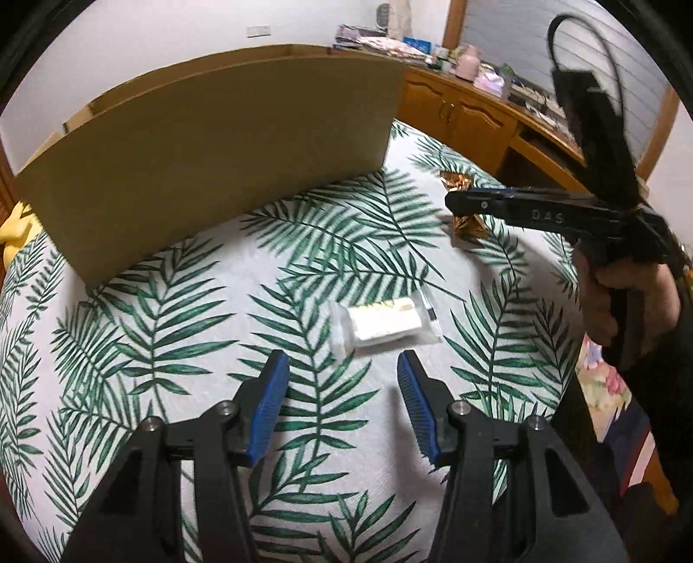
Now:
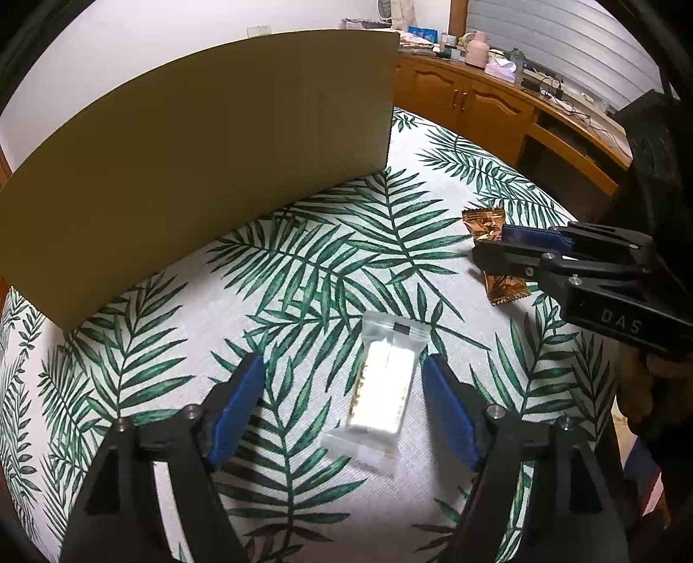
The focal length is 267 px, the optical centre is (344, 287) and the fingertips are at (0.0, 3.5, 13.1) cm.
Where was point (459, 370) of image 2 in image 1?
[442, 313]
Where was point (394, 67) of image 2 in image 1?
[397, 91]
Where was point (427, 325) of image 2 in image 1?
[417, 280]
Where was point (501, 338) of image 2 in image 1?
[473, 294]
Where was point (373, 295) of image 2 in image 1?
[376, 258]
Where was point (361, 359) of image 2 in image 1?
[370, 300]
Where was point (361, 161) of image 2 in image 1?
[365, 161]
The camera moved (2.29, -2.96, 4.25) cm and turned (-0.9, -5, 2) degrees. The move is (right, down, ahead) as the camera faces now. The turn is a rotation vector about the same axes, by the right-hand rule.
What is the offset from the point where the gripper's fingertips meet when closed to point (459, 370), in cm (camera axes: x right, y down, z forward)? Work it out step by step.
In image 1: (442, 313)
Lens distortion: too large to triangulate
Depth by eye ≈ 11.9 cm
Right of the camera ≈ 5.7 cm
Down from the camera ≈ 4.1 cm
Offset = (right, down, depth) - fingertips = (5.7, 4.1, 11.9) - (0.0, 3.5, 13.1) = (5.7, 0.6, -1.2) cm
Would closing now pinch that exact spot? no
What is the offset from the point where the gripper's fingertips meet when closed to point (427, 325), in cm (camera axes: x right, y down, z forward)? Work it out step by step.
In image 1: (417, 280)
Lens distortion: small
Without the rotation = (417, 280) rotated by (0.9, 5, -2) degrees = (442, 273)
Parallax in y = 273 - 325 = -52 px
Pixels from centre = 273 - 287 = -14 px
Depth = (focal length × move down - pixels from centre × move ahead) / parallax = (267 × (-2.96) - (-14) × 4.25) / (-52) = (-790.32 - (-59.5)) / (-52) = -730.82 / (-52) = 14.1 cm
Right of the camera ≈ 4.5 cm
Down from the camera ≈ 2.1 cm
Offset = (right, down, depth) - fingertips = (4.5, 2.1, 14.1) - (0.0, 3.5, 13.1) = (4.5, -1.4, 1.0) cm
Would closing now pinch that exact spot? maybe
